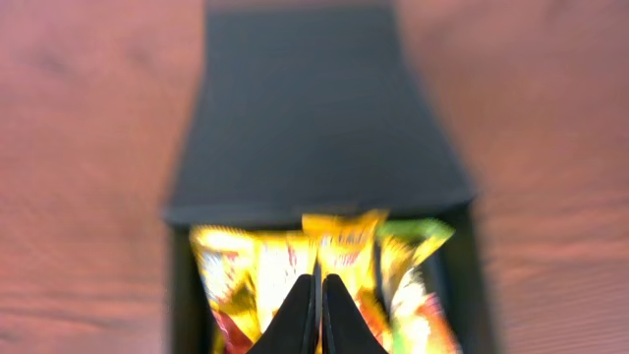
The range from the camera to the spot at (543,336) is 26.2 centimetres.
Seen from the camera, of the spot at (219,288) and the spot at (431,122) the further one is the spot at (431,122).
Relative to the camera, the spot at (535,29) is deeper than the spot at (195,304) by 11.6 centimetres.
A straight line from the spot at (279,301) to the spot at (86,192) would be 19.9 centimetres long.
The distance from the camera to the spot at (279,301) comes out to 22.7 centimetres.
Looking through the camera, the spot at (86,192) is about 27.9 centimetres away.
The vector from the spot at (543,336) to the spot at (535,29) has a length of 30.4 centimetres.
